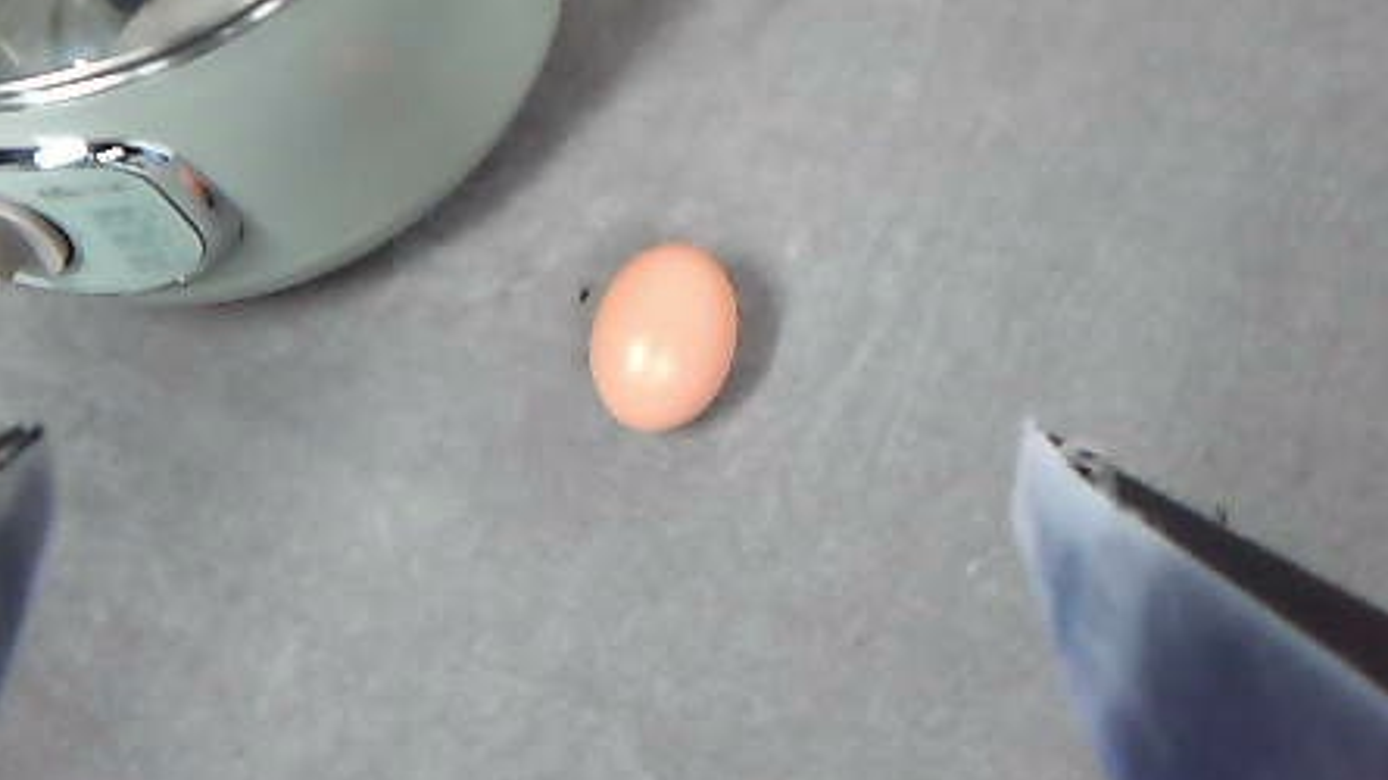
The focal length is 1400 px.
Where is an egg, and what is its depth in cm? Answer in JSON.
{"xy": [662, 329], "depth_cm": 40.4}
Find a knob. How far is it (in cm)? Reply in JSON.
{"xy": [4, 241], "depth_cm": 40.8}
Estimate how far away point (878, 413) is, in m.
0.414
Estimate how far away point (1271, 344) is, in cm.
39.9
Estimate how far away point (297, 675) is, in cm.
41.0
